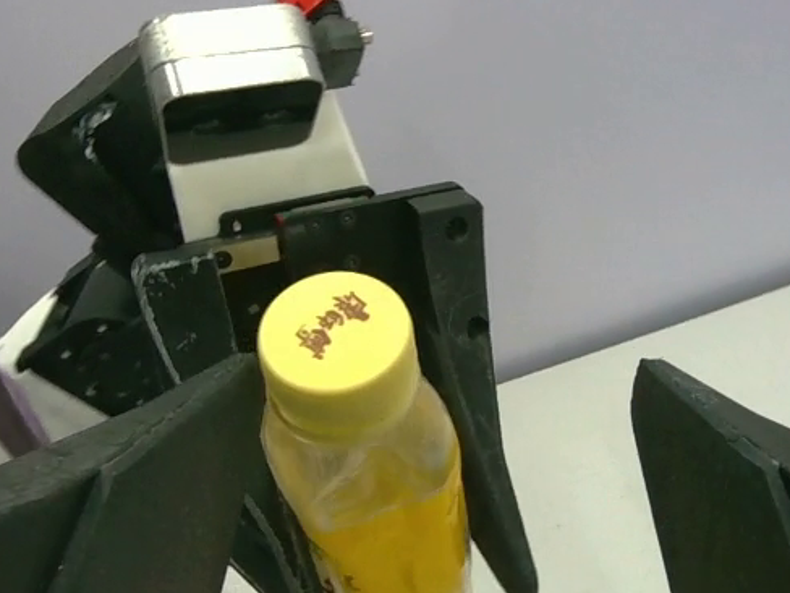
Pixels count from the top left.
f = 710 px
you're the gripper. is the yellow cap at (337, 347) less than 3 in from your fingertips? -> Yep.
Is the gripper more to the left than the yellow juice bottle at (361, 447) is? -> Nope.
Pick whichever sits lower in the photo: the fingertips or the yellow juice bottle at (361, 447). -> The yellow juice bottle at (361, 447).
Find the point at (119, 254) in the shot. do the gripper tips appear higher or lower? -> Lower.
